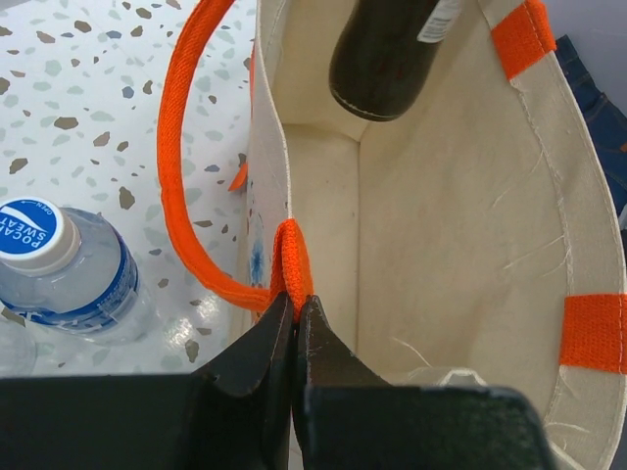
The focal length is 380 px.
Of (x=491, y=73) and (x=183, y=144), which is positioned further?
(x=183, y=144)

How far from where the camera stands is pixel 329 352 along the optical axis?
0.088m

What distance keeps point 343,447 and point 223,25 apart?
554 millimetres

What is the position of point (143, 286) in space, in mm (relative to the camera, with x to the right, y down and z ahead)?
(-138, 38, 298)

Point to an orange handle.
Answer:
(174, 166)

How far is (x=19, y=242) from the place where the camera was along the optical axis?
154mm

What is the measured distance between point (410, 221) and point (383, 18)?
0.591ft

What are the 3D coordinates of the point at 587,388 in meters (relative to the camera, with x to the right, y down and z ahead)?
(0.129, 0.072, 0.182)

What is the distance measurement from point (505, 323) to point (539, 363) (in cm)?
3.3

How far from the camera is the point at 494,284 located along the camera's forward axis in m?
0.252

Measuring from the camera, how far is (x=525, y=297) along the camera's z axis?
8.98 inches

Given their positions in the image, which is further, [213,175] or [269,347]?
[213,175]

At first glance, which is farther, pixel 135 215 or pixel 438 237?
pixel 135 215

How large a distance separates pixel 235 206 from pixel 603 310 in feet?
1.074

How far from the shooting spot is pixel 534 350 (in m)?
0.212

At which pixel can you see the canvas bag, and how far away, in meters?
(431, 255), 0.312 meters

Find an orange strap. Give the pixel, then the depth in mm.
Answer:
(292, 258), 133 mm

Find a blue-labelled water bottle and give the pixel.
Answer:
(69, 275)

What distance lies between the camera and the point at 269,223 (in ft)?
0.556

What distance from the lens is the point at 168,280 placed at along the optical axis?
14.31 inches

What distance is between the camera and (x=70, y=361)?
319 mm
